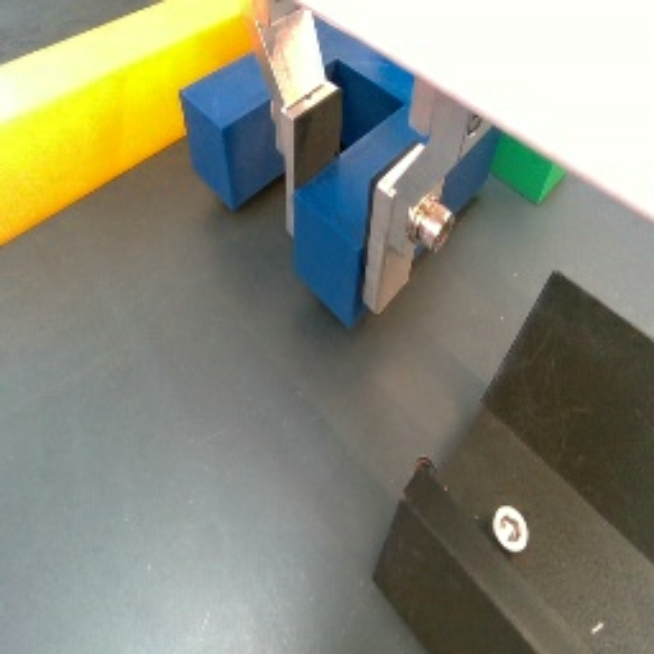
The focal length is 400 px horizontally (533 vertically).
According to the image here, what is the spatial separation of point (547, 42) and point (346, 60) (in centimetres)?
15.5

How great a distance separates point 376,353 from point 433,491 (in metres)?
0.078

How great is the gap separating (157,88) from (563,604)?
0.226m

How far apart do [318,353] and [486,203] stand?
0.359ft

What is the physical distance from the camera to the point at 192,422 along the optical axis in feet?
0.452

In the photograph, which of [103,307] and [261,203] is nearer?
[103,307]

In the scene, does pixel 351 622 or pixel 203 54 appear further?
pixel 203 54

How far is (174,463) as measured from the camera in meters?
0.131

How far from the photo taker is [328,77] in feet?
0.659

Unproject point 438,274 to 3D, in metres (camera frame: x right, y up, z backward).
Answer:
(0.052, 0.018, -0.174)

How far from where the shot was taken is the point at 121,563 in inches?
4.56

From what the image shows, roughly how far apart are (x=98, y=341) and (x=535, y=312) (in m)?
0.156

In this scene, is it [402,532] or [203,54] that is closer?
[402,532]

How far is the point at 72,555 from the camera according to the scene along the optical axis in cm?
11.7

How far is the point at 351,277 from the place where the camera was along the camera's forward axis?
0.139 meters

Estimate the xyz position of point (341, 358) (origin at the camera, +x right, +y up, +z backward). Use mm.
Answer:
(8, -8, -152)

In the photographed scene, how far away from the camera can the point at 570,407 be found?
122mm

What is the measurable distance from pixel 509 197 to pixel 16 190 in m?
0.229

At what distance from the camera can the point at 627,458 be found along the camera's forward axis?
115 mm

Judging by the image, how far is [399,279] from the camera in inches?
5.62

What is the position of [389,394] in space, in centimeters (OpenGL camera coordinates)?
(2.5, -1.8, -14.5)

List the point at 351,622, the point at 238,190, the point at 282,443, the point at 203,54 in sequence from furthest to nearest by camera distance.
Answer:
the point at 203,54, the point at 238,190, the point at 282,443, the point at 351,622

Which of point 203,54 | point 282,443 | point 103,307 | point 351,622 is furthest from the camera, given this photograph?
point 203,54
